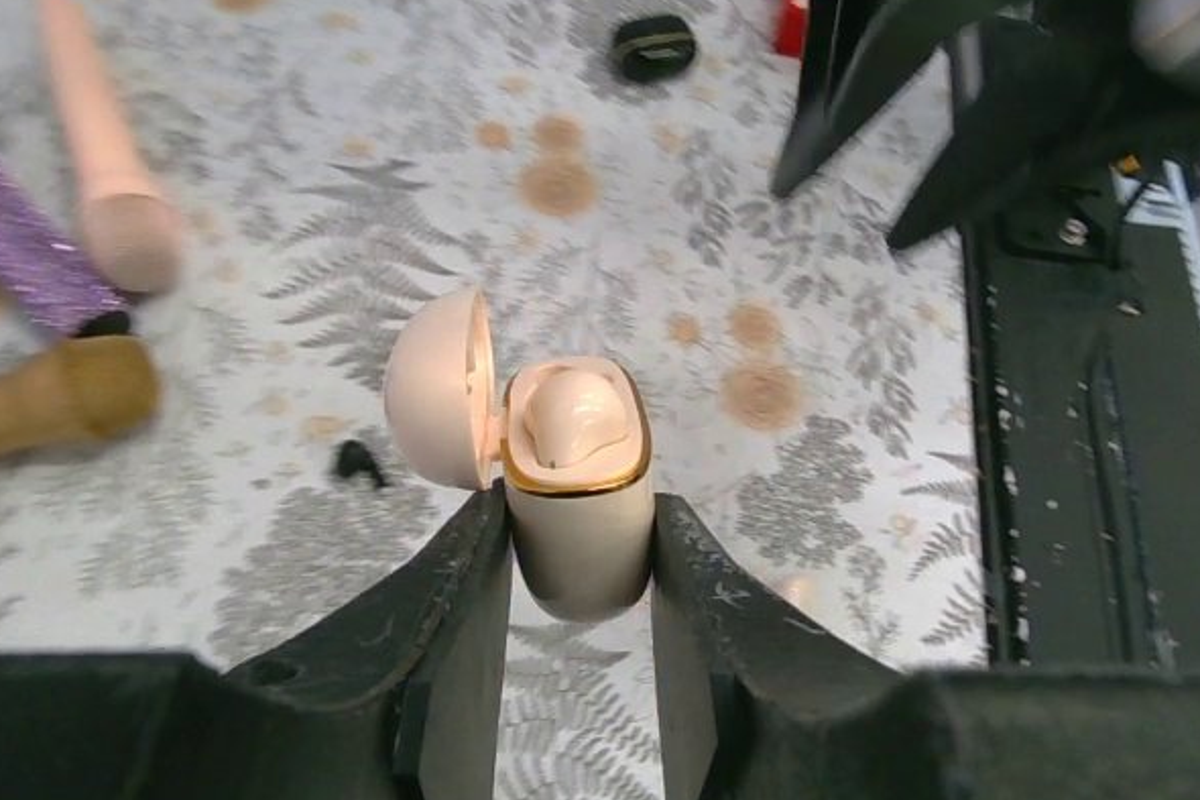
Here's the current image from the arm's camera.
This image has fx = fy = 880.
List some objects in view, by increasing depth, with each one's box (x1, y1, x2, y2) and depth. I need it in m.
small black object: [334, 440, 388, 489]; 0.414 m
black plastic part: [75, 311, 134, 338]; 0.420 m
small black object: [612, 14, 698, 83]; 0.540 m

